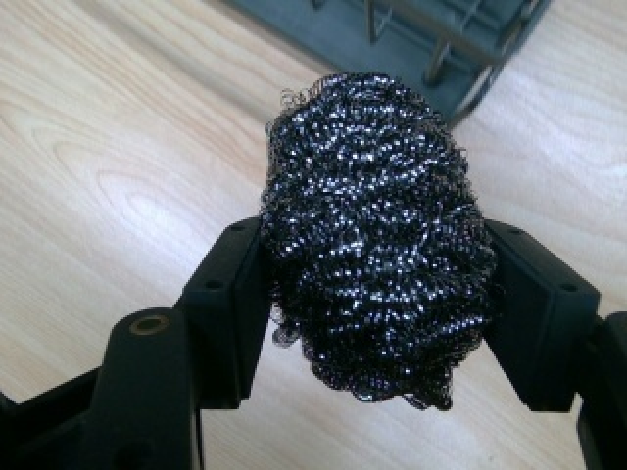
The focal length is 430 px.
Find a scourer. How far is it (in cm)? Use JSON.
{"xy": [373, 234], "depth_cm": 6.8}
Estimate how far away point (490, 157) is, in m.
0.212
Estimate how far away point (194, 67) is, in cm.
22.5
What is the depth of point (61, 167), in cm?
23.5
